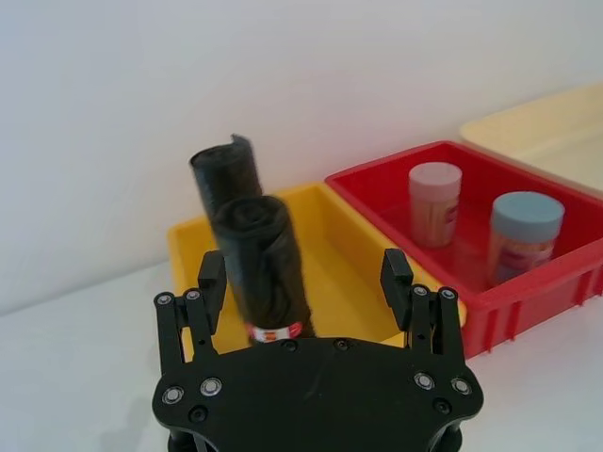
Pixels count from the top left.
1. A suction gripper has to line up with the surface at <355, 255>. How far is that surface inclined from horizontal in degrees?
88°
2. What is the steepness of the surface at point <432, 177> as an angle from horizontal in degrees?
6°
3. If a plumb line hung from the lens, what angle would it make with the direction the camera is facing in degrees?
58°
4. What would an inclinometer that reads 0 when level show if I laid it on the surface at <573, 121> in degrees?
83°
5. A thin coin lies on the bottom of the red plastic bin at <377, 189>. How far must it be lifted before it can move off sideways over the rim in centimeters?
6.9 cm
